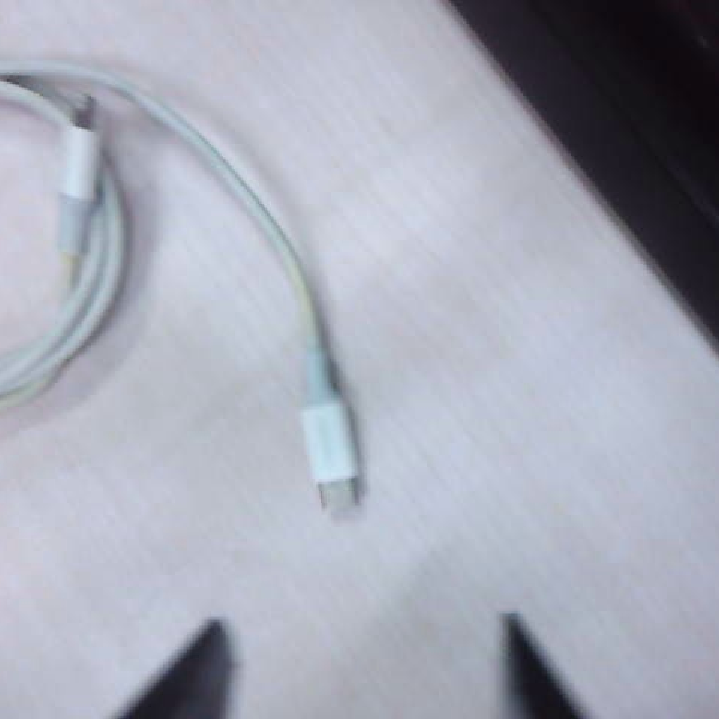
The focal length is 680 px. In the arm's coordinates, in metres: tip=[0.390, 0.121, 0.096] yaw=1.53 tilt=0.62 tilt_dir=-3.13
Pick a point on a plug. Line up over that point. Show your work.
Plug: pixel (328, 448)
Spot straight below the gripper: (408, 543)
Error right in the image: about -0.018 m
Error up in the image: about 0.020 m
Image right, in the arm's axes = (cos(yaw), sin(yaw)) = (cos(1.53), sin(1.53)) = (0.041, 0.999)
Image up, in the arm's axes = (-sin(yaw), cos(yaw)) = (-0.999, 0.041)
Move = error right * image right + error up * image up = -0.018 * (0.041, 0.999) + 0.020 * (-0.999, 0.041) = (-0.021, -0.017) m
New position = tip + move = (0.390, 0.121) + (-0.021, -0.017) = (0.369, 0.104) m
Length of the move = sqrt((-0.021)^2 + (-0.017)^2) = 0.027 m
Lined up already (within 0.02 m)? 0.027 >= 0.02, so no
